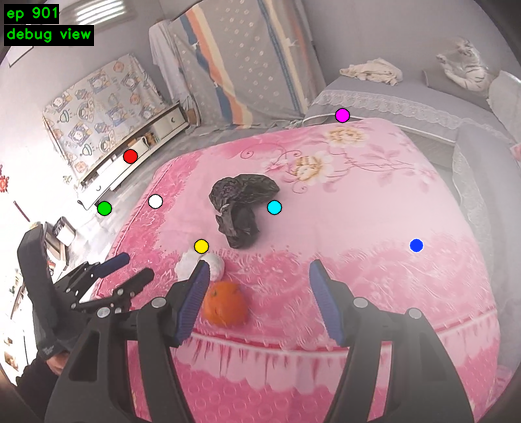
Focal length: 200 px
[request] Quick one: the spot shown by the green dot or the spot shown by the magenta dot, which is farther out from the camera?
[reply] the spot shown by the green dot
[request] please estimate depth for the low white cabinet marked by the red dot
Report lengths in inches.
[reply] 82 inches
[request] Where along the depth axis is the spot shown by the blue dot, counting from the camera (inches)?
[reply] 8 inches
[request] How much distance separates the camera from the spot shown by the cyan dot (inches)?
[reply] 13 inches
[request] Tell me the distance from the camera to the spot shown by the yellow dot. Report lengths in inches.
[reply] 12 inches
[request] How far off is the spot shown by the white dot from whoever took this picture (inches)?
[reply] 18 inches
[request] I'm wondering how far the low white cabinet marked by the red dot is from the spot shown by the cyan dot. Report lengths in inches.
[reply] 100 inches
